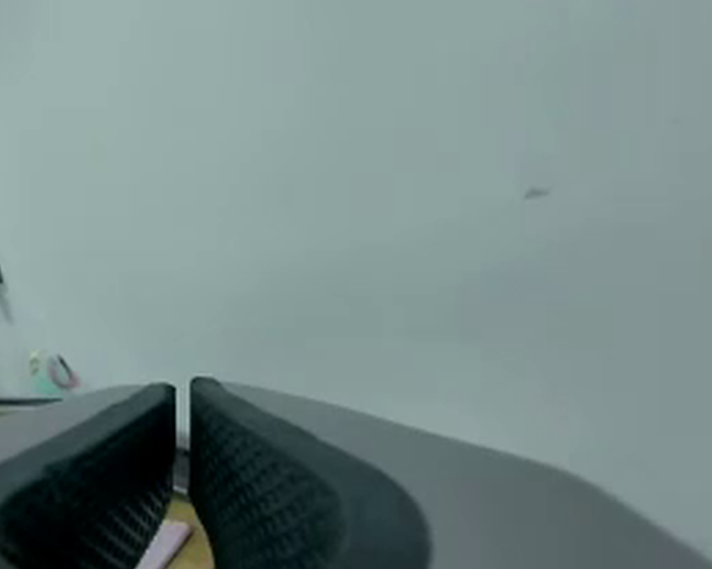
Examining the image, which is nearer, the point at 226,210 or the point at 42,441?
the point at 42,441

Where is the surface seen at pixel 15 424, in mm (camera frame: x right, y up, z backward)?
(-69, -35, -70)

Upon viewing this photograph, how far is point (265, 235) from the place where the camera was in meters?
0.628

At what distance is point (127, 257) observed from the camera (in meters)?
0.797

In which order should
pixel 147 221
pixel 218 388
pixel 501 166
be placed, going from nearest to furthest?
pixel 218 388 → pixel 501 166 → pixel 147 221

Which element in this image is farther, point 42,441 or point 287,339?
point 287,339

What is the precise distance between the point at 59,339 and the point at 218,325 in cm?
74.6

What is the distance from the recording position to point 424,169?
1.648 feet

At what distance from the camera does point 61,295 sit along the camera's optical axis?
0.993m

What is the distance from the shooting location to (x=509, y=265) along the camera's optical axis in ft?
1.649

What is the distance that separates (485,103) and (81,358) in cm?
117.6

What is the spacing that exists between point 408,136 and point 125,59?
0.555 metres

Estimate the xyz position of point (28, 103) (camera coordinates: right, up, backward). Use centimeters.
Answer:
(-85.4, 46.9, -80.0)

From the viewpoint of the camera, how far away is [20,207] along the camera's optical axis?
97.5cm

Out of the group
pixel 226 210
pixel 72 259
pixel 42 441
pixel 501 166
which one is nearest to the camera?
pixel 42 441

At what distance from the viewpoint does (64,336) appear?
1.064 meters

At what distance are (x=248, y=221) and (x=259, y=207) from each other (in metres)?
0.032

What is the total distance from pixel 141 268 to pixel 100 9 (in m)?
0.564

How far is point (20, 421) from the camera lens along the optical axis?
72 millimetres

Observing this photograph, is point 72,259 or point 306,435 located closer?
point 306,435

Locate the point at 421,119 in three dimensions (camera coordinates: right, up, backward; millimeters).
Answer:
(84, 185, -482)

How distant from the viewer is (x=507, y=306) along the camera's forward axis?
1.705 ft

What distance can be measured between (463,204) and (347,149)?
0.512 ft
